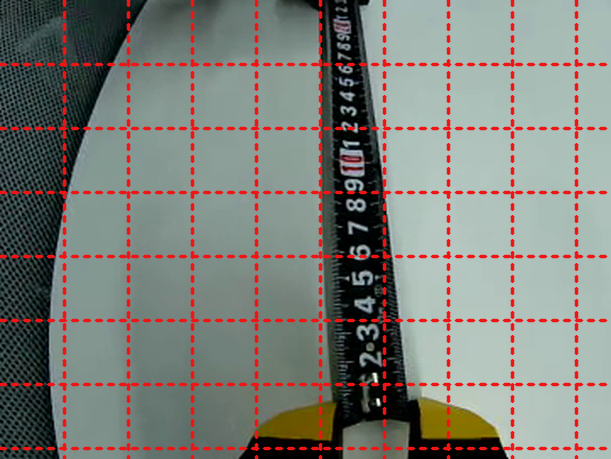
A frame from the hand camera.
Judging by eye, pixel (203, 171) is 17.8 cm from the camera.
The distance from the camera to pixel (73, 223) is 18.4 cm.
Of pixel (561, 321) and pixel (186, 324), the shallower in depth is pixel (561, 321).
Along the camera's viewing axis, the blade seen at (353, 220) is 13.7 cm out.
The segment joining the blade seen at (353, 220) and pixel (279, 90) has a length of 9.6 cm.
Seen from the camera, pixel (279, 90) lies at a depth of 18.8 cm.
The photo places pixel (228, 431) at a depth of 12.9 cm.
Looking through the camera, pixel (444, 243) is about 13.9 cm away.
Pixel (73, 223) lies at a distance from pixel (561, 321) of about 25.8 cm.
